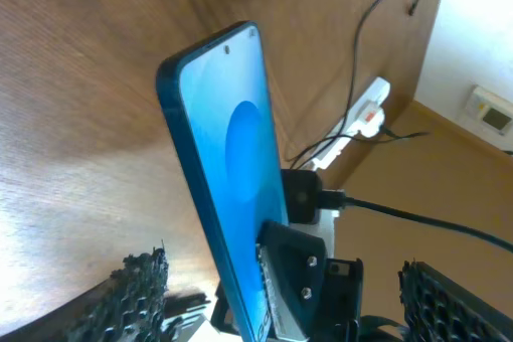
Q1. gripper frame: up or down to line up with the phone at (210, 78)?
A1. up

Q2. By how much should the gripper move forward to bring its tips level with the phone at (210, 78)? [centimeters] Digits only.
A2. 4.1

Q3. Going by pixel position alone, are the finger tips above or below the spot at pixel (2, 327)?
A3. above

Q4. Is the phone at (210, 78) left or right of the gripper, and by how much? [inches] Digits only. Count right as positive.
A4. -1.0

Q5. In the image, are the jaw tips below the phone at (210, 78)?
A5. yes

